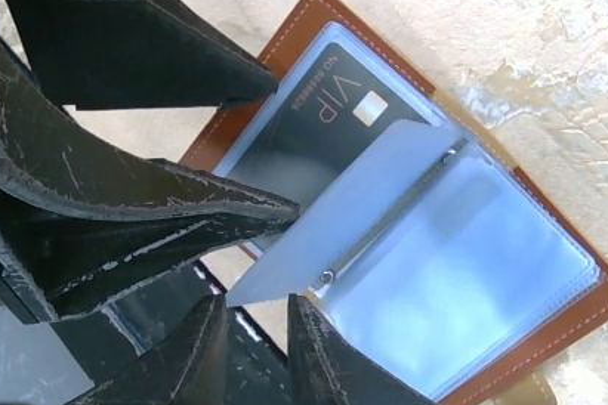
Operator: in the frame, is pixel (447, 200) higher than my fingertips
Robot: Yes.
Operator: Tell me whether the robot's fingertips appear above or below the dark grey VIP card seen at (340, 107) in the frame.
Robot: Below.
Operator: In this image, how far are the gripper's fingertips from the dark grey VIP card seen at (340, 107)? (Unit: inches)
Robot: 4 in.
